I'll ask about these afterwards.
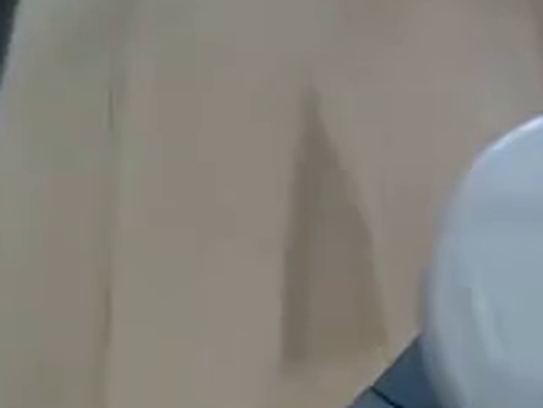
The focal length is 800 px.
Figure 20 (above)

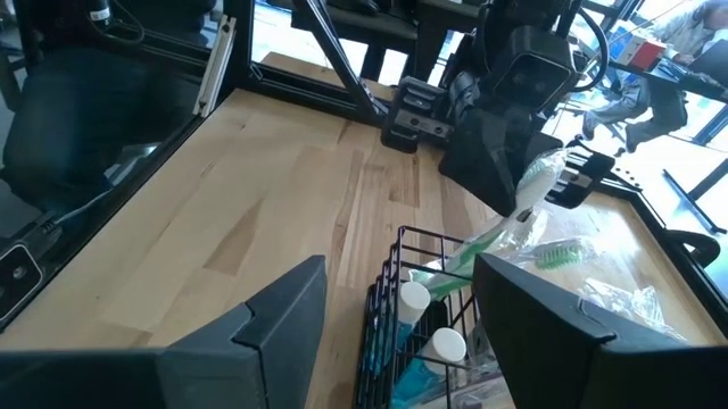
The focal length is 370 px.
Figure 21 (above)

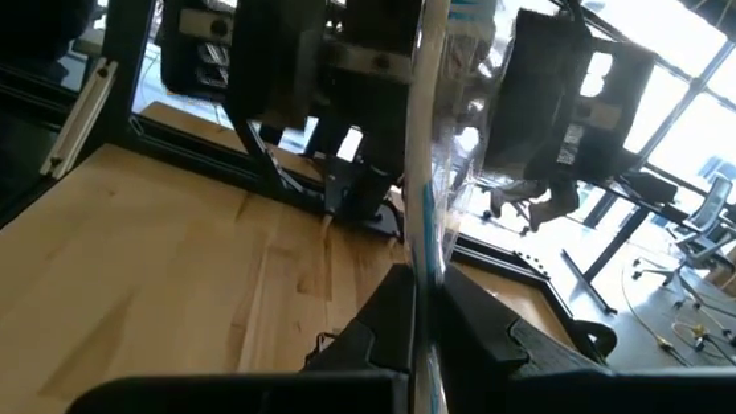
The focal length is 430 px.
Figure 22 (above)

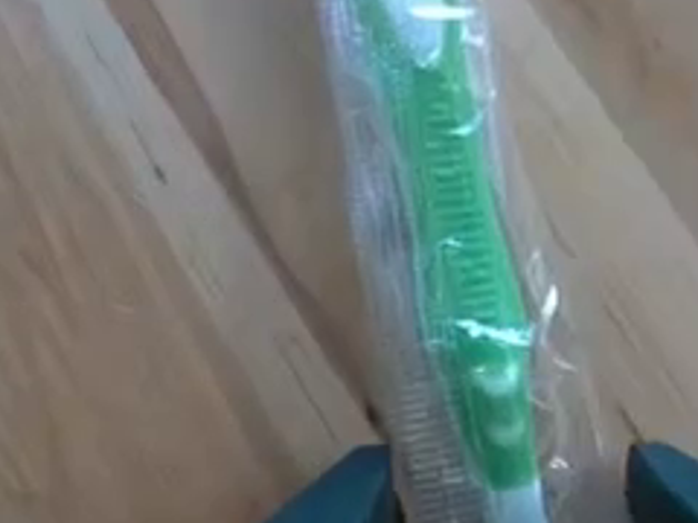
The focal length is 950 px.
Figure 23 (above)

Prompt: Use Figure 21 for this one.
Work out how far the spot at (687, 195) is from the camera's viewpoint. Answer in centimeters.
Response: 275.7 centimetres

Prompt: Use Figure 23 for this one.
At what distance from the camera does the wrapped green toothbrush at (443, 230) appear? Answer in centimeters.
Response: 9.9 centimetres

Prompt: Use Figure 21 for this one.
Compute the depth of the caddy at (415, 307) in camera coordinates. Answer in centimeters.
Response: 24.6 centimetres

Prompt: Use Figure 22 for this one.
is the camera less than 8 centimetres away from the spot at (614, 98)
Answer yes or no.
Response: No

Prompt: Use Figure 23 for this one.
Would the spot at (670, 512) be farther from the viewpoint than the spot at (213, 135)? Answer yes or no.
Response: No

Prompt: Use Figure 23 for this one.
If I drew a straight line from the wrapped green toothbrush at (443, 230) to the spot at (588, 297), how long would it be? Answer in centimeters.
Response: 1.7 centimetres

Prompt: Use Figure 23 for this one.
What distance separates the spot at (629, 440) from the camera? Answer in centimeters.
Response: 9.7 centimetres

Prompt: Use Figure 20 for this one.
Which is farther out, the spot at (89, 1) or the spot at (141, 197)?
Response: The spot at (89, 1)

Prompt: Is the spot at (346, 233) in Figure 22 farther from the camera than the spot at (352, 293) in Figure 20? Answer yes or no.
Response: Yes

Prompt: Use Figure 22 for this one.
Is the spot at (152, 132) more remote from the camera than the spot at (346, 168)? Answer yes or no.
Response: No

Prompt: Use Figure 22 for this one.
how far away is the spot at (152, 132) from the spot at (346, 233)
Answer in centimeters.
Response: 29.8 centimetres

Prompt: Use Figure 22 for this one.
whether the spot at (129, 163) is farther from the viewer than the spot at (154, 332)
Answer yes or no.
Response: Yes

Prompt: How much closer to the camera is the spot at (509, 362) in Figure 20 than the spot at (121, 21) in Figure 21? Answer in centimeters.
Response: 53.1 centimetres

